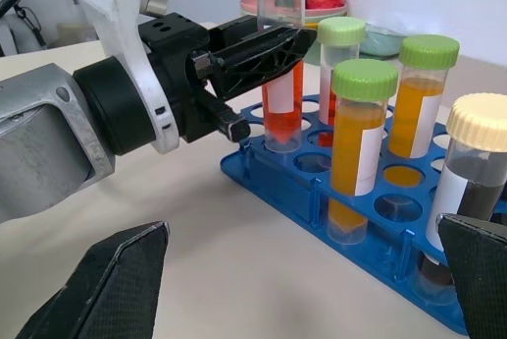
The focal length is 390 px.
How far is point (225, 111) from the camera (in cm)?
20.4
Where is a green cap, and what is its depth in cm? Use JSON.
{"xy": [424, 51], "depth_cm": 23.1}
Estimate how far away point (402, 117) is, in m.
0.258
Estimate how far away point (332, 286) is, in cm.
23.8
